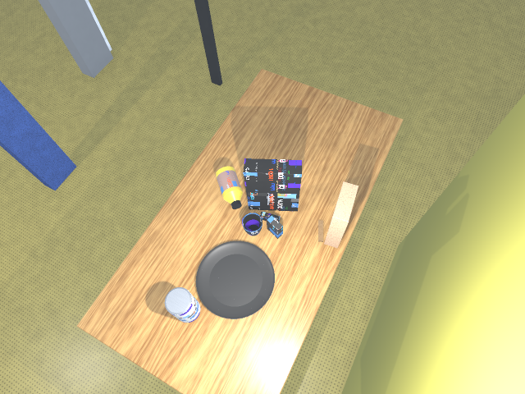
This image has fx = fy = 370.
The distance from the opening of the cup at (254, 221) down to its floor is 2.4 in.
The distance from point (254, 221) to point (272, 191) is 4.9 in.
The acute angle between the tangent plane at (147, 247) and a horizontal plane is 0°.
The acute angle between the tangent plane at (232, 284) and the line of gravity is 90°.
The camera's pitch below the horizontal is 62°.
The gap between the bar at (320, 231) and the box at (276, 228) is 4.1 in.
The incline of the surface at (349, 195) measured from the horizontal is 0°.
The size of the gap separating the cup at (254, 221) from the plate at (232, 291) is 0.9 in.
